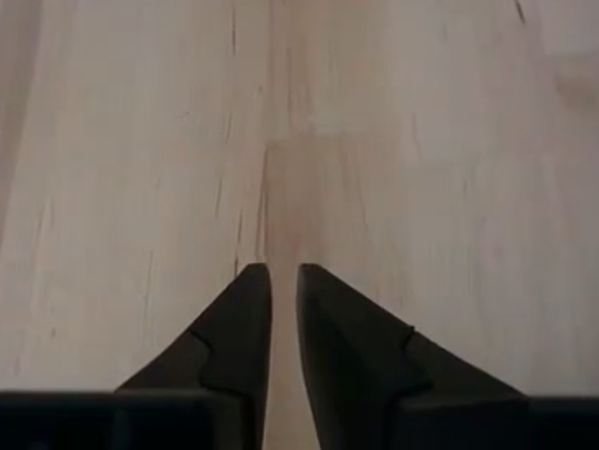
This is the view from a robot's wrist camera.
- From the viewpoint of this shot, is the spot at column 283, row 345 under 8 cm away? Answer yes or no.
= no
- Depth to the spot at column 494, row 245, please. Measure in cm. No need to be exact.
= 16
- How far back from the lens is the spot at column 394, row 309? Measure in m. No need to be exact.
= 0.16
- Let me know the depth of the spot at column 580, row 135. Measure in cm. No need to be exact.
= 17
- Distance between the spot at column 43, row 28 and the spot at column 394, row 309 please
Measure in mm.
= 199
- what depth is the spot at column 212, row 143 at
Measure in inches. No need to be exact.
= 8
